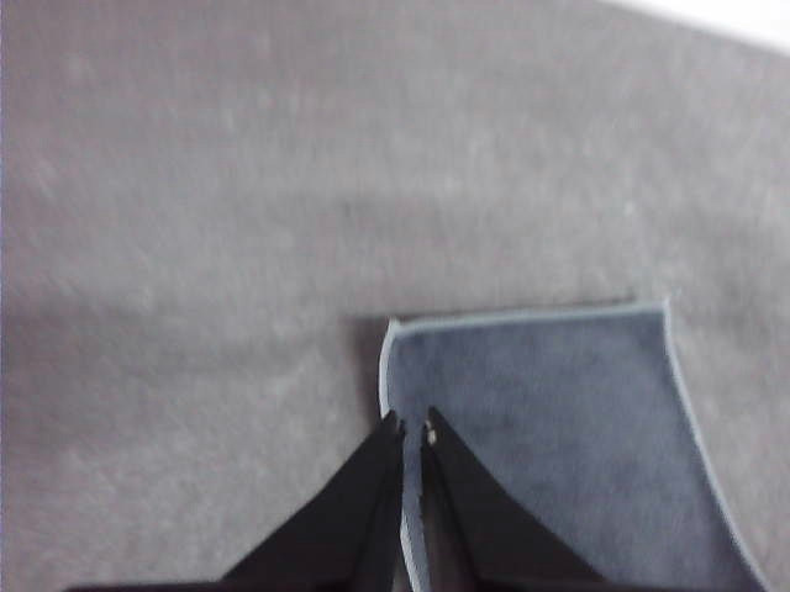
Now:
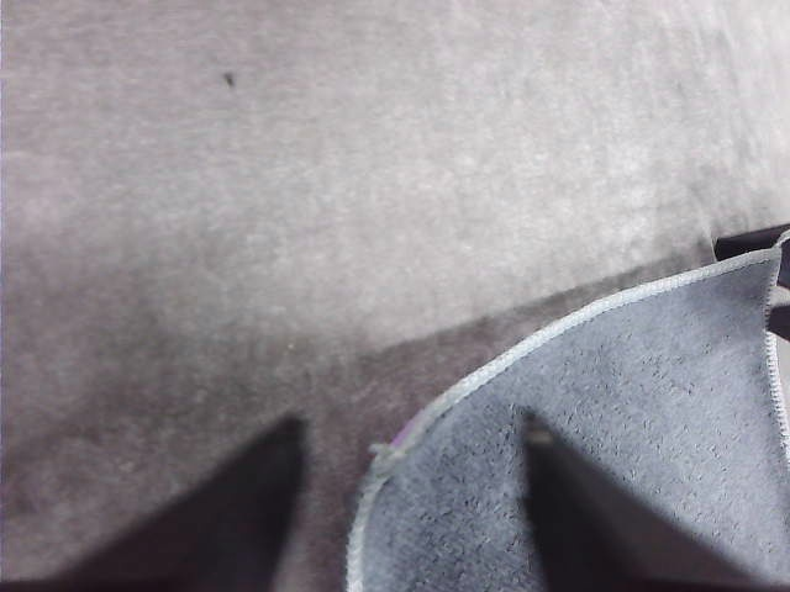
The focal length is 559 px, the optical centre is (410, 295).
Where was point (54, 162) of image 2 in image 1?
[289, 229]
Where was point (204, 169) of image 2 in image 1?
[337, 235]
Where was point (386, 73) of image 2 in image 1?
[414, 204]
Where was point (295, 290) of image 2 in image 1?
[368, 282]
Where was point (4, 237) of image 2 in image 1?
[273, 250]
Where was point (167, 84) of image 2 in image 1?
[326, 206]
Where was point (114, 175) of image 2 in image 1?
[307, 234]
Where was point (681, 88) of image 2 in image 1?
[602, 215]
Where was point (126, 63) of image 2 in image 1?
[313, 199]
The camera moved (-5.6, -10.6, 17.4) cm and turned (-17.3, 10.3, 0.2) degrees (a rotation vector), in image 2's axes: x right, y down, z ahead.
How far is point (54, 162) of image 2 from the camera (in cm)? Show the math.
Same point in image 1: (289, 229)
Lens distortion: small
Corrected for the turn = (289, 229) rotated by (17.3, -10.3, -0.2) degrees = (160, 36)
Shift in y = 36 - 162 = -126 px
Pixels from centre = 36 - 295 = -259 px
Depth = (focal length · move down - pixels from centre · move ahead) / shift = (559 · (-10.6) - (-259) · 17.4) / (-126) = (-5925.4 - (-4506.6)) / (-126) = -1418.8 / (-126) = 11.3 cm
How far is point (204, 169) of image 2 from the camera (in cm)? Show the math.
Same point in image 1: (337, 235)
Lens distortion: small
Corrected for the turn = (337, 235) rotated by (17.3, -10.3, -0.2) degrees = (219, 46)
Shift in y = 46 - 169 = -123 px
Pixels from centre = 46 - 295 = -249 px
Depth = (focal length · move down - pixels from centre · move ahead) / shift = (559 · (-10.6) - (-249) · 17.4) / (-123) = (-5925.4 - (-4332.6)) / (-123) = -1592.8 / (-123) = 12.9 cm
